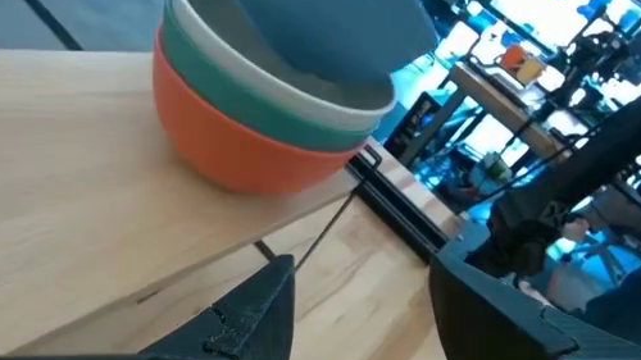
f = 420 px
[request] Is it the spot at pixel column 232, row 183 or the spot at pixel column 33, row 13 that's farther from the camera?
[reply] the spot at pixel column 33, row 13
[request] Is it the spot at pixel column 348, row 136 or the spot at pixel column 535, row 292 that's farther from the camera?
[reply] the spot at pixel column 535, row 292
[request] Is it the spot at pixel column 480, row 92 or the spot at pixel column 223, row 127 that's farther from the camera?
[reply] the spot at pixel column 480, row 92
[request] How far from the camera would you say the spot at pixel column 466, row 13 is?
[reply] about 4.087 metres
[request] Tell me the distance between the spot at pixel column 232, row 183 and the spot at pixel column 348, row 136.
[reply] about 0.080 metres
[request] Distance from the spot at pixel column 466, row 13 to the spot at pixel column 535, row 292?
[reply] about 3.975 metres
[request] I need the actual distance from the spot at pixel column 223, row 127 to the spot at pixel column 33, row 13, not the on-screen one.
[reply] about 2.474 metres
